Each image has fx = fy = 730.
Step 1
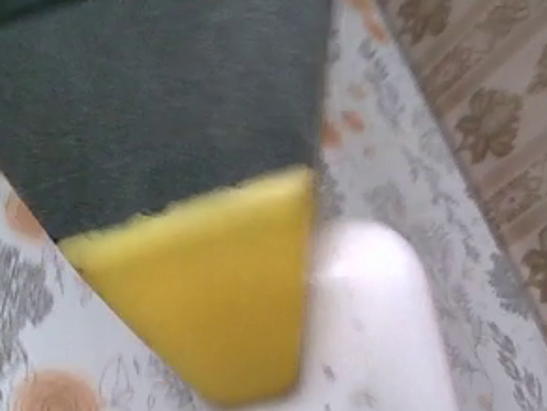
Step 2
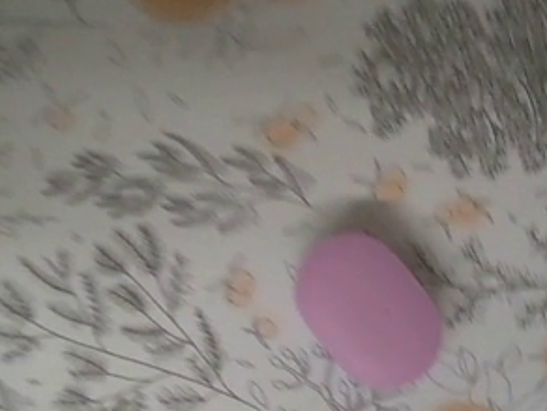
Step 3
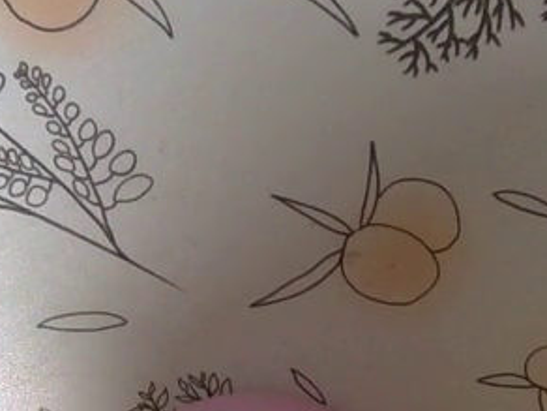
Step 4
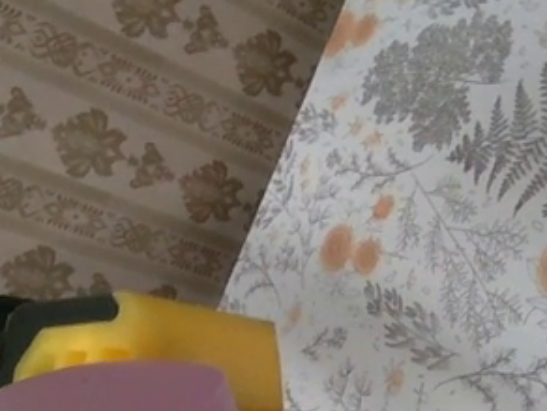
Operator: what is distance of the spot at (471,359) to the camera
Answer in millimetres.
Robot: 442
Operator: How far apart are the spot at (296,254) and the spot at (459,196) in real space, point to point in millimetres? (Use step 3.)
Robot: 19
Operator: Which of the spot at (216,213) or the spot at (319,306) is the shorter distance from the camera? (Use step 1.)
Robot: spot at (216,213)
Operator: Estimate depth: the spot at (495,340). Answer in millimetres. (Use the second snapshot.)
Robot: 273
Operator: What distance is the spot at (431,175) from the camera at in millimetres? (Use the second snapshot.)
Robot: 284
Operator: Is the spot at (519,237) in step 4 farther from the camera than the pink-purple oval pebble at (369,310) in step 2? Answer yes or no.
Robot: Yes
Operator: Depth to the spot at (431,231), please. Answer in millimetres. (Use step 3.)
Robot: 81
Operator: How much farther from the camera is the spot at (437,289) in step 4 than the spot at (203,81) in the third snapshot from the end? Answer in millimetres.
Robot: 188
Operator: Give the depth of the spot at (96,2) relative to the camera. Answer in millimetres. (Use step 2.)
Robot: 305
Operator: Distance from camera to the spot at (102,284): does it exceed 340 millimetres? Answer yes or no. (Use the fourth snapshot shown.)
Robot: Yes
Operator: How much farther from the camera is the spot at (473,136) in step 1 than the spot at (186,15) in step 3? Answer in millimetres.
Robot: 599
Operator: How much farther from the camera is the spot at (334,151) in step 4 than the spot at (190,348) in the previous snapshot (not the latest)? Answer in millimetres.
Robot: 554
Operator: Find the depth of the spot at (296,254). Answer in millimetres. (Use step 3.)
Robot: 83
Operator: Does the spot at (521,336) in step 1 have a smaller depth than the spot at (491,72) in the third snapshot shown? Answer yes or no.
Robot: No
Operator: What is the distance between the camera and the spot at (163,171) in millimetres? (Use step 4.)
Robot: 747
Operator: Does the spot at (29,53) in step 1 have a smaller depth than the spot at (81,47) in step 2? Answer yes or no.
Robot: Yes
